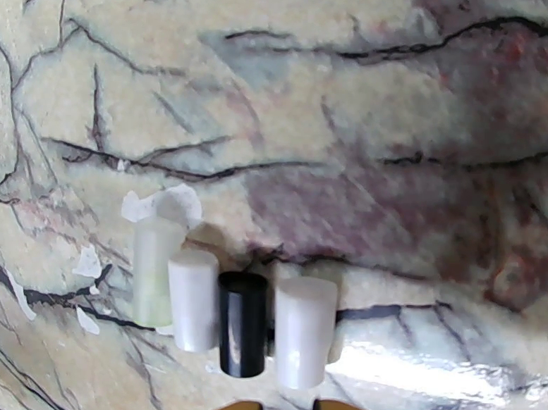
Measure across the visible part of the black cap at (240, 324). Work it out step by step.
True span ≈ 1.4 cm
Opposite edges: (219, 324), (269, 324)
Span in pixels = 269 - 219 = 50 px
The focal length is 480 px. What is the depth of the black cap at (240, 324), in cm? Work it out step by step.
Depth = focal length * true span / span in pixels = 480 * 1.4 / 50 = 13.4 cm
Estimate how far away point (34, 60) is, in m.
0.183
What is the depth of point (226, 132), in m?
0.142
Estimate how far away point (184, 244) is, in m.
0.153
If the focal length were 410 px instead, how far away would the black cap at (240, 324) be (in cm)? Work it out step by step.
Depth = focal length * true span / span in pixels = 410 * 1.4 / 50 = 11.5 cm
